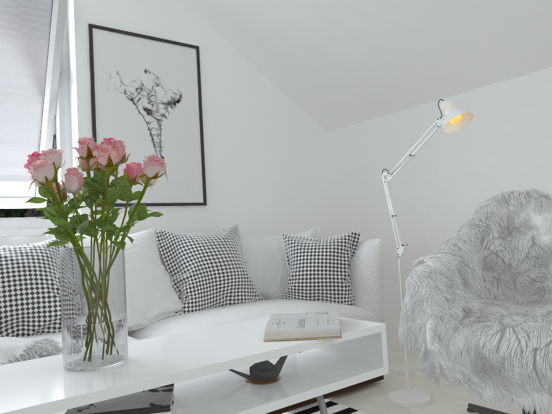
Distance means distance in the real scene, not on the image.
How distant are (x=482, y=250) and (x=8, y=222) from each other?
2.41 m

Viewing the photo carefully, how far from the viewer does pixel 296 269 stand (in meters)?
2.75

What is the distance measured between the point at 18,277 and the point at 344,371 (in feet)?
4.69

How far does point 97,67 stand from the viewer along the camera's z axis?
2.89 meters

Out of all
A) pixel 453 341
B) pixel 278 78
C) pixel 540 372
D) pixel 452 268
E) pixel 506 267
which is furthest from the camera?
pixel 278 78

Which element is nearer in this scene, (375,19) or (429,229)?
(375,19)

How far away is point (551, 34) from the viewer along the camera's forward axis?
8.01ft

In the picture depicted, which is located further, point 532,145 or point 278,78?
point 278,78

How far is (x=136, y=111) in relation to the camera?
3014 millimetres

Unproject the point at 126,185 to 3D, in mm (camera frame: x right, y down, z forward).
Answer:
(-423, -62, 1398)

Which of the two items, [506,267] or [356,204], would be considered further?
[356,204]

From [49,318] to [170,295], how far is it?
1.83 ft

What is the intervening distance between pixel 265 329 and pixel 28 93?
2.19 metres

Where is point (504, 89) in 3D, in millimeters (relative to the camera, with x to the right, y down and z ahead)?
(1303, -668, 2818)

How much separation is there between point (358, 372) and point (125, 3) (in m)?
2.59

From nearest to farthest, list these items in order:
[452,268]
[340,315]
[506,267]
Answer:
[452,268], [506,267], [340,315]

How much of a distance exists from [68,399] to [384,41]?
2.56 m

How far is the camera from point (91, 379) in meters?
1.15

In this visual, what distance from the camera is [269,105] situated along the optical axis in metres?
3.65

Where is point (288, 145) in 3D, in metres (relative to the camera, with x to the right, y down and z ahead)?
(0.09, -0.47, 3.73)

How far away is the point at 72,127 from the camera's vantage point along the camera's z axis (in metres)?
2.89

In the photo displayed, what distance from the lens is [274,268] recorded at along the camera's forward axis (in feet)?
9.46

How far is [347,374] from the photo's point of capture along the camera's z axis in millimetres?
1544
